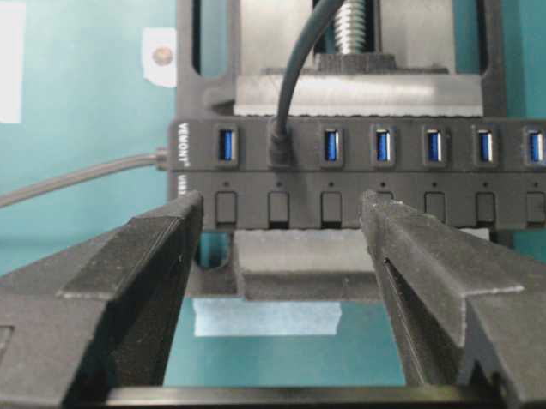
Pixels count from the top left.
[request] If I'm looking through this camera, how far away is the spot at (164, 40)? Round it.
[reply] 0.28 meters
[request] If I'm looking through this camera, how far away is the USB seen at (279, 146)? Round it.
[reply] 0.20 meters
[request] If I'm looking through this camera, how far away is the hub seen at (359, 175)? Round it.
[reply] 0.22 meters
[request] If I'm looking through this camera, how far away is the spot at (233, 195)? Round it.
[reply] 0.22 meters
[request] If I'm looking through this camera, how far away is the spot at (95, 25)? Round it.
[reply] 0.28 meters
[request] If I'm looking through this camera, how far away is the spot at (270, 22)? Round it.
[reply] 0.26 meters
